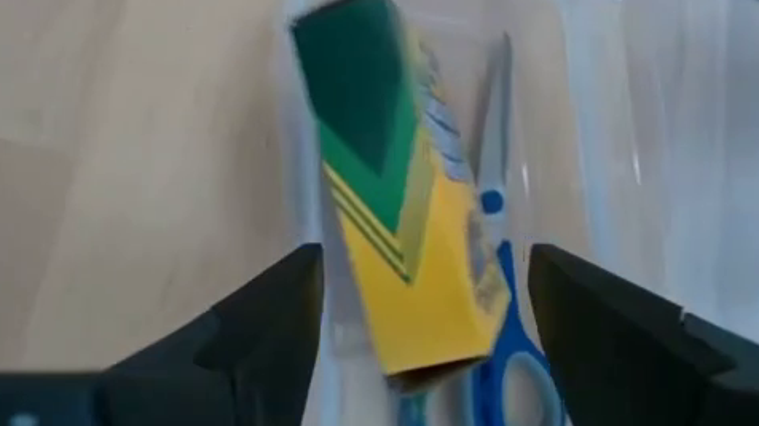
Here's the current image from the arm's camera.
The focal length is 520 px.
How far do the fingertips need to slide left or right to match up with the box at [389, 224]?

Left by 0.5 centimeters

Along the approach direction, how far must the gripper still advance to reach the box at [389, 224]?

2.9 centimeters

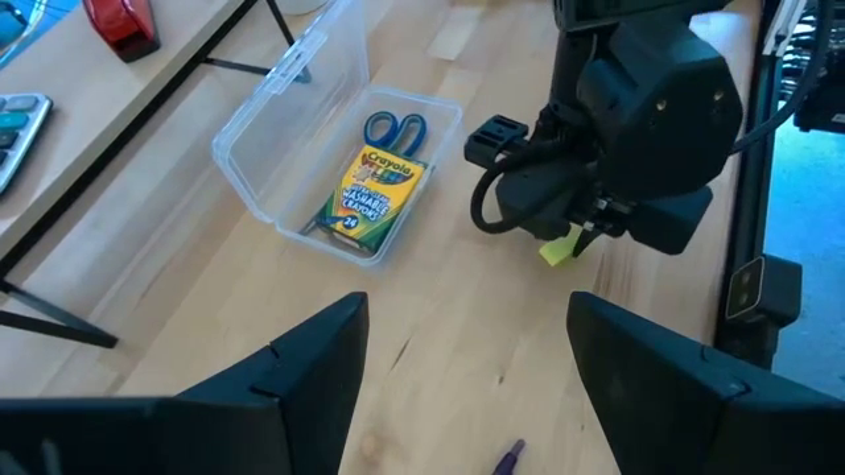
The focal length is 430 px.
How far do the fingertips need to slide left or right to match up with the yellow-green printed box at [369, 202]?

Left by 6.9 centimeters

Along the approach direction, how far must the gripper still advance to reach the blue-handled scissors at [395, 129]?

42.8 centimeters

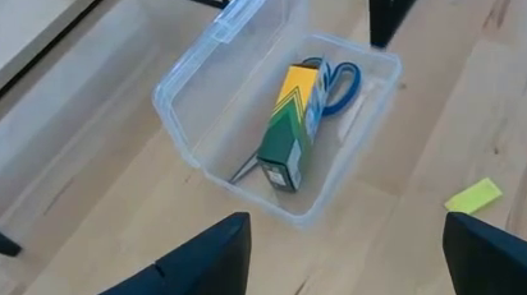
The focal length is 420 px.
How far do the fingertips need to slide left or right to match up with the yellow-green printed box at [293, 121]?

Left by 2.3 centimeters

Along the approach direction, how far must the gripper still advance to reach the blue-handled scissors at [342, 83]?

38.7 centimeters

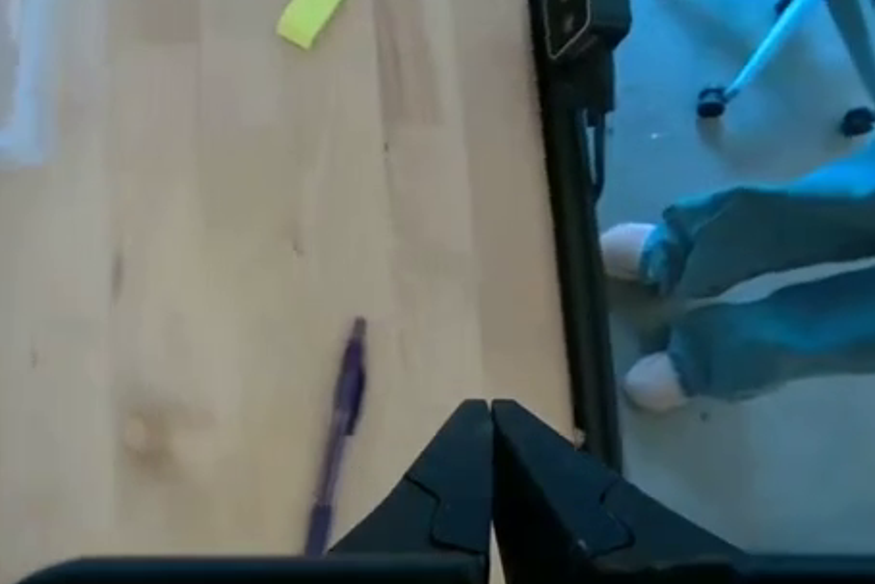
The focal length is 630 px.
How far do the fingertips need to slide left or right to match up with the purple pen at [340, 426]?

Left by 5.5 centimeters

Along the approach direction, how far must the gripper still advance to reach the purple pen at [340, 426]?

18.8 centimeters

